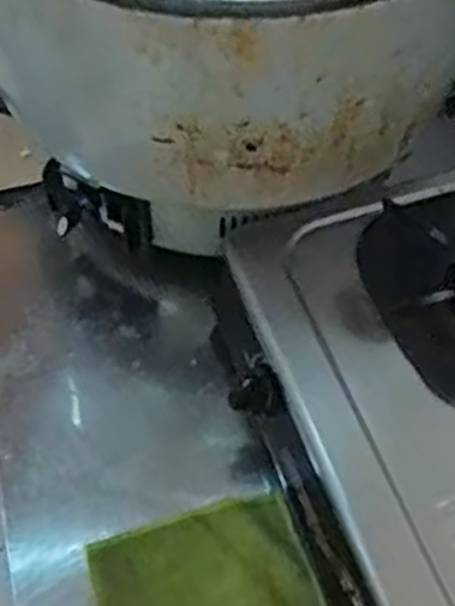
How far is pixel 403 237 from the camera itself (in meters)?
0.78

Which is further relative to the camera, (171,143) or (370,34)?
(171,143)

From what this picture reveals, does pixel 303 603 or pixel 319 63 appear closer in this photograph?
pixel 319 63

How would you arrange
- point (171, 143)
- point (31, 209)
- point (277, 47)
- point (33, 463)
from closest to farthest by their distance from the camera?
point (277, 47)
point (171, 143)
point (33, 463)
point (31, 209)

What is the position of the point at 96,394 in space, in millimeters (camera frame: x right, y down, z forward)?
(-117, 80, 825)

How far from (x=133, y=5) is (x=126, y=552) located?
1.380 ft

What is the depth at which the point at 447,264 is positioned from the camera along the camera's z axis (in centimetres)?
75.6

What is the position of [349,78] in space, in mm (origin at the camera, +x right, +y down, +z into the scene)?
(89, -164, 626)

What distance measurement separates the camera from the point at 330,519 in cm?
67.9

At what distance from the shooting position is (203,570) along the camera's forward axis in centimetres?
71.9

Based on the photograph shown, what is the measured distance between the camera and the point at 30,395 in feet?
2.69

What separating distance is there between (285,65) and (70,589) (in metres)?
0.42

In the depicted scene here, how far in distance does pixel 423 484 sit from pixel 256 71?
323mm

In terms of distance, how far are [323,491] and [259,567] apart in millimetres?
84

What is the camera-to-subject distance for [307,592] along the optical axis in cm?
70.7

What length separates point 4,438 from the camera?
2.620 ft

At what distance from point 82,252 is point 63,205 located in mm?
140

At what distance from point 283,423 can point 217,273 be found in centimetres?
24.7

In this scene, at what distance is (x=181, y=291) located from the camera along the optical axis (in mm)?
945

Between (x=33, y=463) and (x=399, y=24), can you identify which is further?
(x=33, y=463)

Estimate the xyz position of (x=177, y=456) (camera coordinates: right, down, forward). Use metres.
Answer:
(-0.042, 0.131, 0.792)

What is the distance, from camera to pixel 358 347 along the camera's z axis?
2.385ft

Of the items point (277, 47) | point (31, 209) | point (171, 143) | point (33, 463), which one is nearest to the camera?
point (277, 47)
